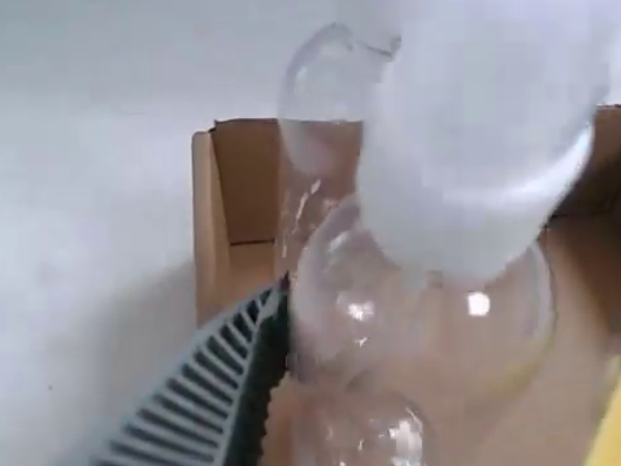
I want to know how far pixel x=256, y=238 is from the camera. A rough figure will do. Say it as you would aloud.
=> Two hundred five millimetres.
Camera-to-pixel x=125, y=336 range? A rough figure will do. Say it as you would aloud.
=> One hundred eighty-six millimetres.
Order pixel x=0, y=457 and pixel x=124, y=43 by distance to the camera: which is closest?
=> Pixel x=0, y=457.
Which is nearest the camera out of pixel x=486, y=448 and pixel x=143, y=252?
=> Pixel x=486, y=448.
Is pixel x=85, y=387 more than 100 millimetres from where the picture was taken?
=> Yes.
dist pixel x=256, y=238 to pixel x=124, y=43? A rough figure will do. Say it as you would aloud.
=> One hundred forty-six millimetres.
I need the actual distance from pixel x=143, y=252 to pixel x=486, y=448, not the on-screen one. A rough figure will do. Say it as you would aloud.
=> One hundred twenty-seven millimetres.
